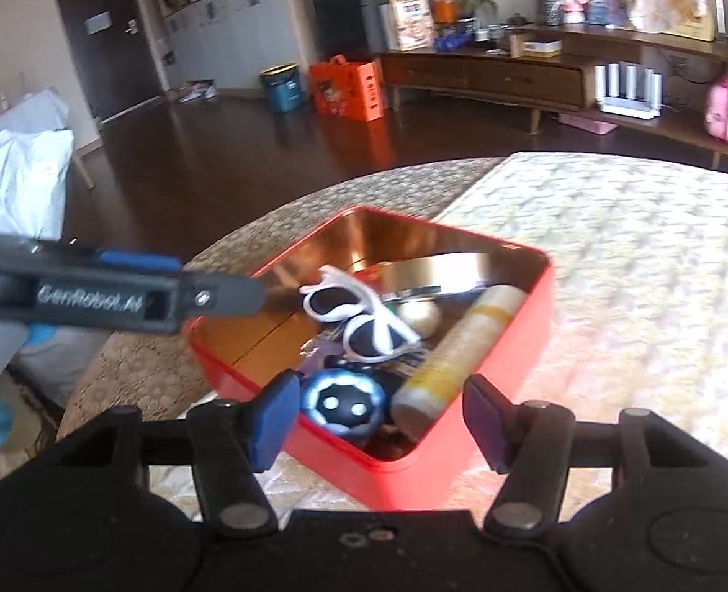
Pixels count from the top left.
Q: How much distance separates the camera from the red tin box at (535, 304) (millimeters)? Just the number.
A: 262
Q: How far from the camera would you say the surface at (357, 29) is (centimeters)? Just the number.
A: 216.4
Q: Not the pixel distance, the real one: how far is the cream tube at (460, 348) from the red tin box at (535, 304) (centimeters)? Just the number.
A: 5.5
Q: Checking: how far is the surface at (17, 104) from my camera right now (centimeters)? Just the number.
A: 195.7
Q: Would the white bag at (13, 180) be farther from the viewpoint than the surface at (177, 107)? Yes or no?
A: No
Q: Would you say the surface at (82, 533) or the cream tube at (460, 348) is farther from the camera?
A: cream tube at (460, 348)
